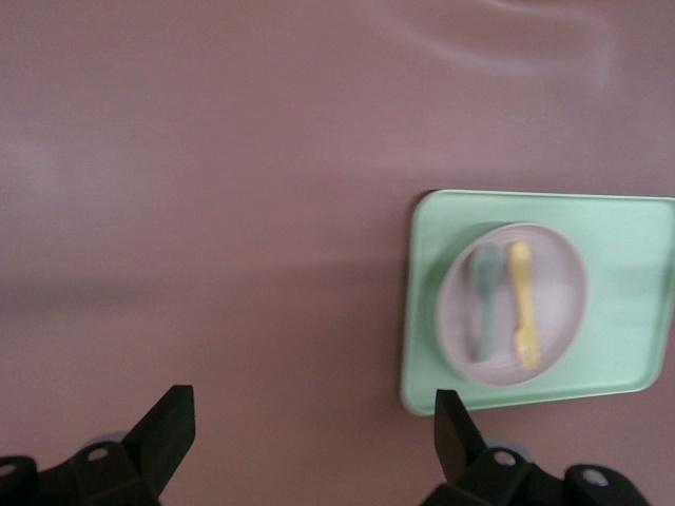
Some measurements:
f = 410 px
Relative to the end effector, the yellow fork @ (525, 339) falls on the right.
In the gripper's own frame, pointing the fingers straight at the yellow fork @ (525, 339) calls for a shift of 23.2 centimeters right and 6.5 centimeters down.
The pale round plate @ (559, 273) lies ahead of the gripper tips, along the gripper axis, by 32.9 centimeters.
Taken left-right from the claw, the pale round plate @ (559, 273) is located 27.3 centimeters right.
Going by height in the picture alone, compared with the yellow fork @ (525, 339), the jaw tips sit lower.
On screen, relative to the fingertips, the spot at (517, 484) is lower.
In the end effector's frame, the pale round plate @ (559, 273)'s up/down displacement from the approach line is 1.4 centimeters up.
